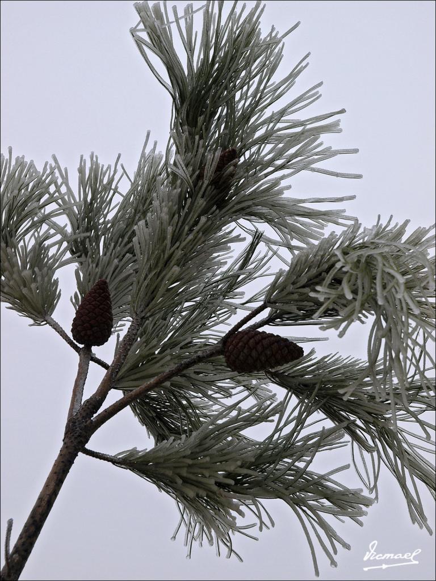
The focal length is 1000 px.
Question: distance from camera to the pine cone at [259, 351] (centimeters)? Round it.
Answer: 89 centimeters.

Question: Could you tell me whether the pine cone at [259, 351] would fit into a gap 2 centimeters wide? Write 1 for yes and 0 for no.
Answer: 0

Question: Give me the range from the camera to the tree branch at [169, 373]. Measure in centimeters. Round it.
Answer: 92 centimeters.

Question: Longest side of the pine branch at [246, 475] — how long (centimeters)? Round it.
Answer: 26 centimeters.

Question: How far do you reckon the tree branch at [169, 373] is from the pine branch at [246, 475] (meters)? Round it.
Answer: 0.12 meters.

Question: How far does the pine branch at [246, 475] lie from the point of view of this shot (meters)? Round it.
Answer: 0.91 meters.

